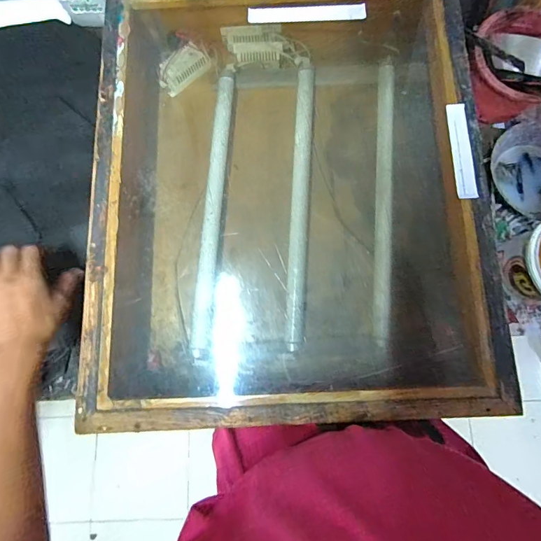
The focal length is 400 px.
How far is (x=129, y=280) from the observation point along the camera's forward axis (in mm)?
595

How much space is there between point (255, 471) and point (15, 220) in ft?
1.580

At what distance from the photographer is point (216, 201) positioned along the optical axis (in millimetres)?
582

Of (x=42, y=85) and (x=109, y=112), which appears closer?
(x=109, y=112)

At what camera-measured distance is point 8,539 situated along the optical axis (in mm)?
370

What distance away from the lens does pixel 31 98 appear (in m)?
0.620

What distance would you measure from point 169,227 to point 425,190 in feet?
1.330

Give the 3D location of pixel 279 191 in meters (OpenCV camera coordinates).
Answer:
(0.015, -0.132, 0.621)

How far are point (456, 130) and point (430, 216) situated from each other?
5.59 inches

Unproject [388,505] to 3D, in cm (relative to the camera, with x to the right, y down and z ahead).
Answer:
(7.3, 14.0, 26.8)

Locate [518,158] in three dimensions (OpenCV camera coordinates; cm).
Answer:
(39.6, -18.3, 60.4)

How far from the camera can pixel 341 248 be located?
0.606m

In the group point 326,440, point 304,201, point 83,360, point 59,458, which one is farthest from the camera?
point 59,458

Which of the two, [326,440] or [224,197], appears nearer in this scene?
[326,440]

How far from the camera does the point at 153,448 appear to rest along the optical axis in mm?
1410

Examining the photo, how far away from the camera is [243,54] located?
1.941 feet

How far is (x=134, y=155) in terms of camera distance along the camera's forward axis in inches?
23.97

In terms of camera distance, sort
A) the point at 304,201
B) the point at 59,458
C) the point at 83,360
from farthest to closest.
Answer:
the point at 59,458
the point at 304,201
the point at 83,360

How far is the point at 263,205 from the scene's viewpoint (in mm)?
618

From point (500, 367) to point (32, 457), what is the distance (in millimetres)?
496

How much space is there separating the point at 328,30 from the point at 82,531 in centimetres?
153.1

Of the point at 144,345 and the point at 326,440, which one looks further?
the point at 144,345

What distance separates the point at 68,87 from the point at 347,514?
2.268 feet
